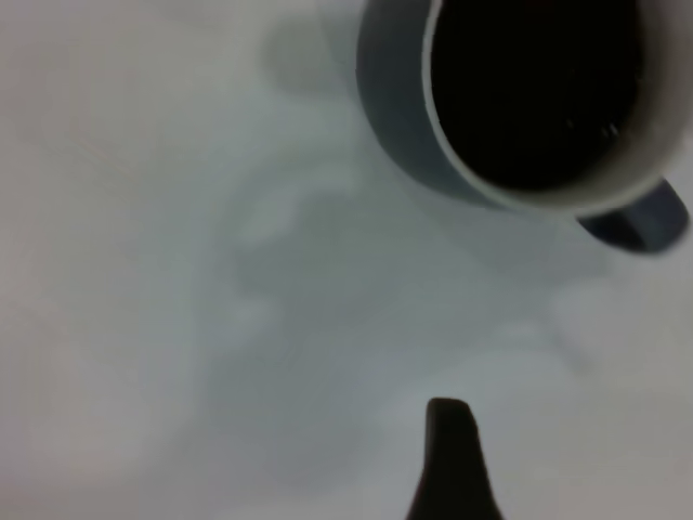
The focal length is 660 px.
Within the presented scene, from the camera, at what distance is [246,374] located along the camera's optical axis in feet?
0.94

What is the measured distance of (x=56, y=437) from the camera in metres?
0.28

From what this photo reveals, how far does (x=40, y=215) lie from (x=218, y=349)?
87 millimetres

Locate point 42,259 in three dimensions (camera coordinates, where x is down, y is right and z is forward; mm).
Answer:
(-2, -116, 260)

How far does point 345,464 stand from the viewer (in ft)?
1.00

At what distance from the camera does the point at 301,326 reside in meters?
0.28

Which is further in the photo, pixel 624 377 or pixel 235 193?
pixel 624 377

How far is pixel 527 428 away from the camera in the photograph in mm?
314

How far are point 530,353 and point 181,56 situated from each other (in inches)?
7.75

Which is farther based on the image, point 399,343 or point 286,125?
point 399,343

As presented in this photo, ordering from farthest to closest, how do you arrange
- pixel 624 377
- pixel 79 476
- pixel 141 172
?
pixel 624 377 > pixel 79 476 > pixel 141 172

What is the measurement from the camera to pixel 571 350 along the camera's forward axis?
30.7 centimetres

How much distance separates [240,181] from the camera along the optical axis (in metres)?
0.26

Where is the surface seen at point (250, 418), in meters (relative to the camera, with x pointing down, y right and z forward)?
(0.067, -0.040, 0.290)

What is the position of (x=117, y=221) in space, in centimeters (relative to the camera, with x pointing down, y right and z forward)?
(-1.7, -8.8, 26.1)

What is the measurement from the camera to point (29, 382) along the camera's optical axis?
27.1 cm

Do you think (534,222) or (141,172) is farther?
(534,222)

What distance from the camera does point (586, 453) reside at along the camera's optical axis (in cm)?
32.3

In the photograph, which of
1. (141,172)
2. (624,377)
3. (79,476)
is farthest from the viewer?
(624,377)

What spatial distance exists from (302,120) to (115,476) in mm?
172

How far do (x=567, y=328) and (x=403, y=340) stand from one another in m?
0.08

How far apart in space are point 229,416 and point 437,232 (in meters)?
0.12

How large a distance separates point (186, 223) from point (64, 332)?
0.217 feet
